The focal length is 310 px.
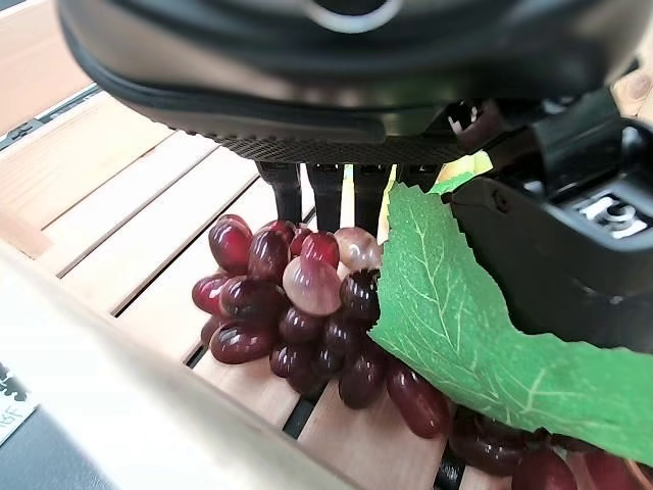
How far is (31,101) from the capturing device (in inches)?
8.89

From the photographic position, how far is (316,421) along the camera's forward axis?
13.1 cm

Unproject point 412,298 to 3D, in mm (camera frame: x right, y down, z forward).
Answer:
(21, 13, 92)

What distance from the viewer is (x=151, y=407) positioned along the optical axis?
0.285ft

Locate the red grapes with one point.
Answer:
(307,315)

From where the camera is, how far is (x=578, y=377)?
0.211ft

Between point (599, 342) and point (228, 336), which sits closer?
point (599, 342)

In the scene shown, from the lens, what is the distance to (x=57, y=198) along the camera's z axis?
0.752 feet

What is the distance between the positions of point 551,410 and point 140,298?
19.1 centimetres

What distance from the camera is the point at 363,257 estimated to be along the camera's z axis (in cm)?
13.3

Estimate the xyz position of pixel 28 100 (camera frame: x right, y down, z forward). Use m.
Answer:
(-0.231, -0.113, 0.224)

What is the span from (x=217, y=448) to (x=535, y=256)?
0.334 feet

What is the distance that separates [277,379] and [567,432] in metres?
0.11

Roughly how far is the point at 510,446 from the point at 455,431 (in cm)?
1.8

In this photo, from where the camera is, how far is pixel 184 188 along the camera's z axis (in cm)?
23.5

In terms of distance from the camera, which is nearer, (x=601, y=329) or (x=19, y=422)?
(x=601, y=329)

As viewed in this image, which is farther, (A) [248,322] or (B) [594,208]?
(A) [248,322]

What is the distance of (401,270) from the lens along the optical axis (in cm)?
9.4
